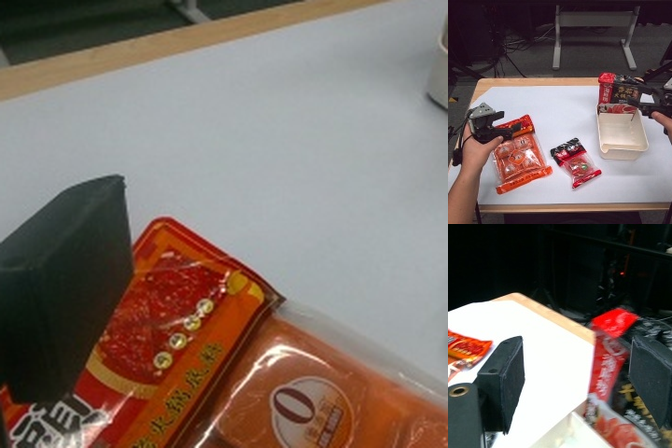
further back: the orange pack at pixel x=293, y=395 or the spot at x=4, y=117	the spot at x=4, y=117
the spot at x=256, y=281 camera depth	243 millimeters
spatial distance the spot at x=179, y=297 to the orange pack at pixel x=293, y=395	79 millimeters
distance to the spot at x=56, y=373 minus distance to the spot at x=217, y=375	-132 millimeters
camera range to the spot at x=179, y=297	237 millimeters
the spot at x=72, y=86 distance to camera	368 millimeters
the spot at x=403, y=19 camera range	495 millimeters
